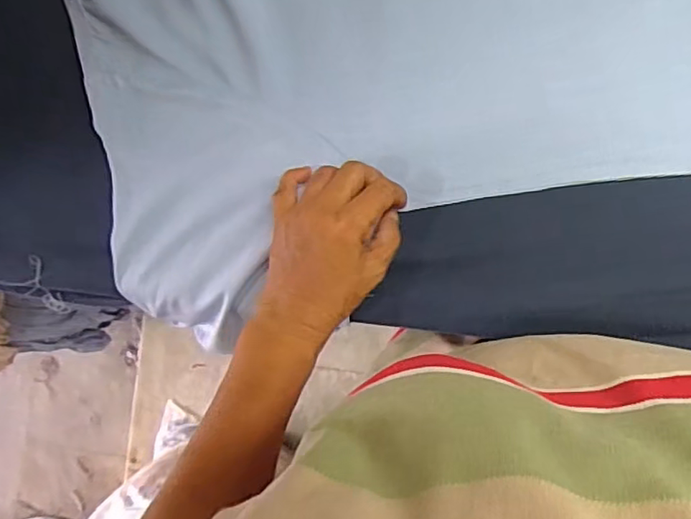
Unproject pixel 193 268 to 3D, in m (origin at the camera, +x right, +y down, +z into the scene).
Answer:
(-0.110, 0.004, 0.454)

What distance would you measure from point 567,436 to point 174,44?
393 millimetres

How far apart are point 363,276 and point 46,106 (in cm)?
33.7

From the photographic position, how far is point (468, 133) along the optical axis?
0.397 m

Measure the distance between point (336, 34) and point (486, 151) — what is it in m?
0.140

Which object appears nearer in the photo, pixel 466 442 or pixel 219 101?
pixel 466 442

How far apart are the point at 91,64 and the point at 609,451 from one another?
449 mm

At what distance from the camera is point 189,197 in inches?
17.71

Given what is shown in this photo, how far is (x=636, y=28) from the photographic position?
35.0 cm

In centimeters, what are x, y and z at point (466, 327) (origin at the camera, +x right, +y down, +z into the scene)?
(8.9, 4.8, 40.7)

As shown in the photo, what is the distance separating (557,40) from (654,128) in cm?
9.2

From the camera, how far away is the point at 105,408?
4.959 feet

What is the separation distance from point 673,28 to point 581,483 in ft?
1.019

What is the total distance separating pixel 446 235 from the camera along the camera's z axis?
15.87 inches

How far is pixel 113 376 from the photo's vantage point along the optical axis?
1.509 m

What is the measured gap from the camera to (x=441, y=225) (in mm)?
403

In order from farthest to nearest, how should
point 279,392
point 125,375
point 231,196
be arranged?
point 125,375, point 231,196, point 279,392

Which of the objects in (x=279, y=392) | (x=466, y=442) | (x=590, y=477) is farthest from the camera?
(x=279, y=392)

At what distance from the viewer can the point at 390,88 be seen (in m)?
0.405

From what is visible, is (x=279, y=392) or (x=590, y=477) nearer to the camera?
(x=590, y=477)

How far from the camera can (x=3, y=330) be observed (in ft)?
3.861

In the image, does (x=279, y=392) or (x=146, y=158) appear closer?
(x=279, y=392)

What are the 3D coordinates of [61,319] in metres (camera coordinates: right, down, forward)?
(-0.552, 0.110, 1.256)
